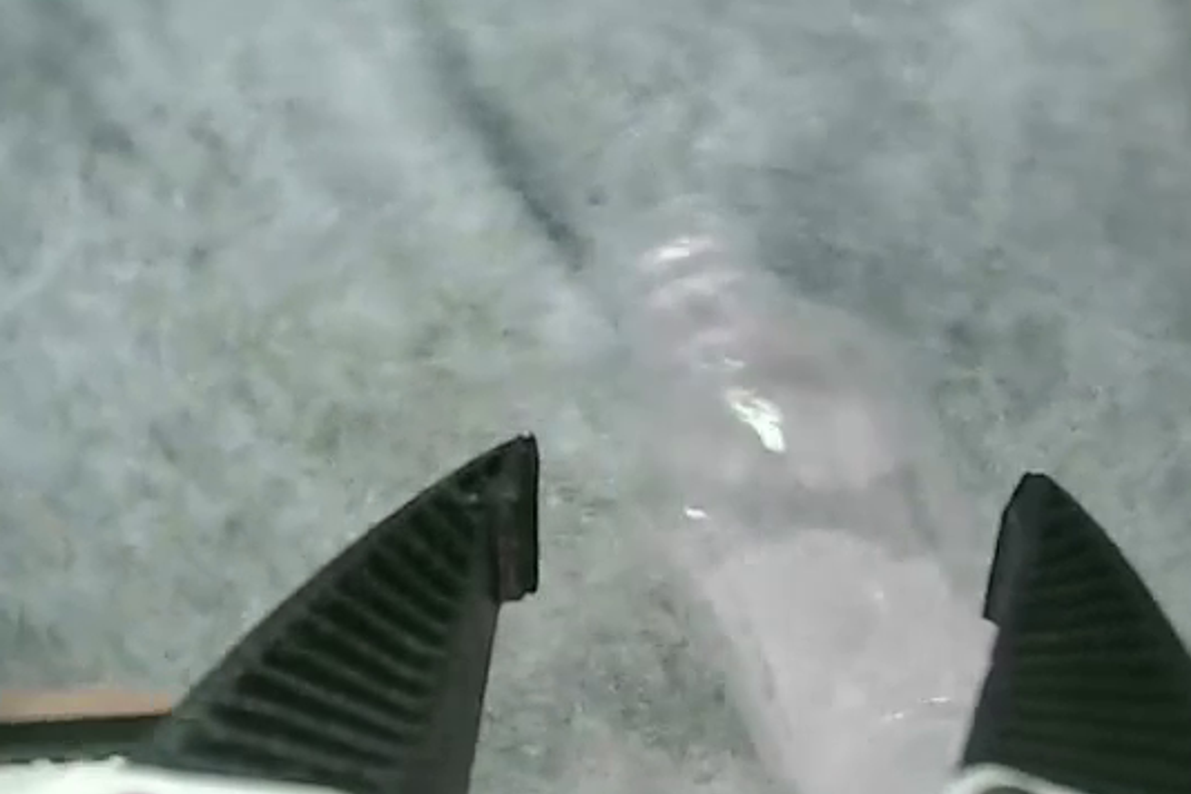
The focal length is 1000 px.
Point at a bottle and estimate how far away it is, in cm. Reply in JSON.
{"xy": [792, 514], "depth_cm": 16.3}
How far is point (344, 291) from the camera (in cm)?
14.7
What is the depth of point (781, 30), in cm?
12.8
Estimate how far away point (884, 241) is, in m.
0.141
